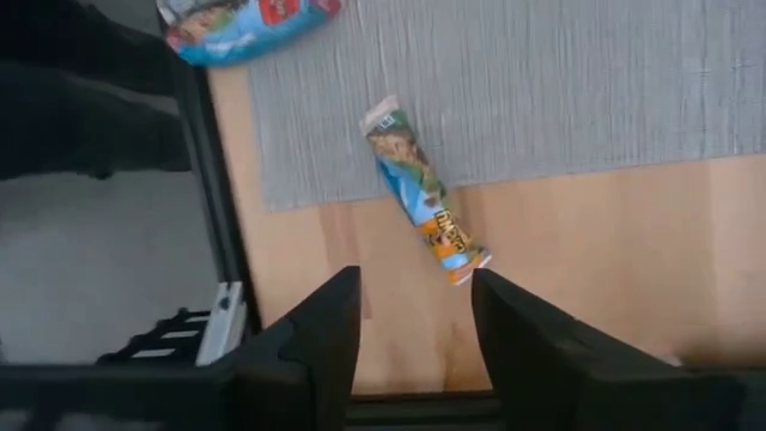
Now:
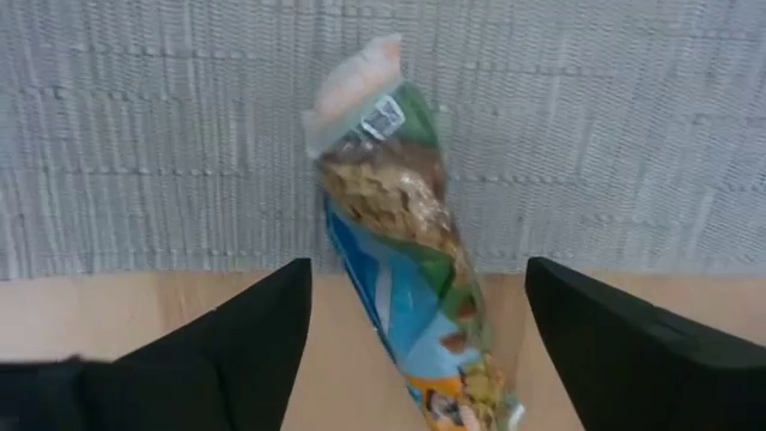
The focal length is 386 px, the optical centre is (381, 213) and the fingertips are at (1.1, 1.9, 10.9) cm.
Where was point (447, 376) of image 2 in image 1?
[430, 219]
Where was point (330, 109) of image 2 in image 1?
[368, 121]
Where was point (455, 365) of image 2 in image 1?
[432, 213]
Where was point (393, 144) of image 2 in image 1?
[389, 128]
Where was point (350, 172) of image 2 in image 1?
[376, 139]
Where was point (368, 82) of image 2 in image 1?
[380, 111]
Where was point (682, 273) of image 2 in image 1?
[554, 173]
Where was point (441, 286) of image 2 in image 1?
[419, 180]
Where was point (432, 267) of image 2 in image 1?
[414, 172]
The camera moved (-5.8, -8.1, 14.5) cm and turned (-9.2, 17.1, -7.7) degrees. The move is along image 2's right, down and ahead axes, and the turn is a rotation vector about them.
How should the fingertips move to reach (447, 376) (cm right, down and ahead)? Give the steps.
Same point in image 1: (430, 219)
Lens distortion: small
Corrected for the turn = (430, 219) rotated by (9.2, -17.1, 7.7) degrees = (317, 155)
Parallax in y = 155 − 376 = -221 px
Pixels from centre = 155 − 213 = -58 px
Depth = (focal length × move down − pixels from centre × move ahead) ÷ parallax = (386 × (-8.1) − (-58) × 14.5) ÷ (-221) = (-3126.6 − (-841)) ÷ (-221) = -2285.6 ÷ (-221) = 10.3 cm
Right of the camera = (x − centre x) × depth ÷ focal length = (447 − 381) × 10.3 ÷ 386 = 1.8 cm
Down from the camera = (y − centre y) × depth ÷ focal length = (376 − 213) × 10.3 ÷ 386 = 4.3 cm
From the fingertips = (right, down, depth) − fingertips = (1.8, 4.3, 10.3) − (1.1, 1.9, 10.9) = (0.7, 2.4, -0.6) cm
Is that point where the fingertips would close? no
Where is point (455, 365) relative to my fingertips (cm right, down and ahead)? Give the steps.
Same point in image 1: (432, 213)
Lens distortion: small
Corrected for the turn = (432, 213) rotated by (9.2, -17.1, 7.7) degrees = (320, 149)
Parallax in y = 149 − 365 = -216 px
Pixels from centre = 149 − 213 = -64 px
Depth = (focal length × move down − pixels from centre × move ahead) ÷ parallax = (386 × (-8.1) − (-64) × 14.5) ÷ (-216) = (-3126.6 − (-928)) ÷ (-216) = -2198.6 ÷ (-216) = 10.2 cm
Right of the camera = (x − centre x) × depth ÷ focal length = (455 − 381) × 10.2 ÷ 386 = 2.0 cm
Down from the camera = (y − centre y) × depth ÷ focal length = (365 − 213) × 10.2 ÷ 386 = 4.0 cm
From the fingertips = (right, down, depth) − fingertips = (2.0, 4.0, 10.2) − (1.1, 1.9, 10.9) = (0.9, 2.1, -0.7) cm
Is that point where the fingertips would close? maybe
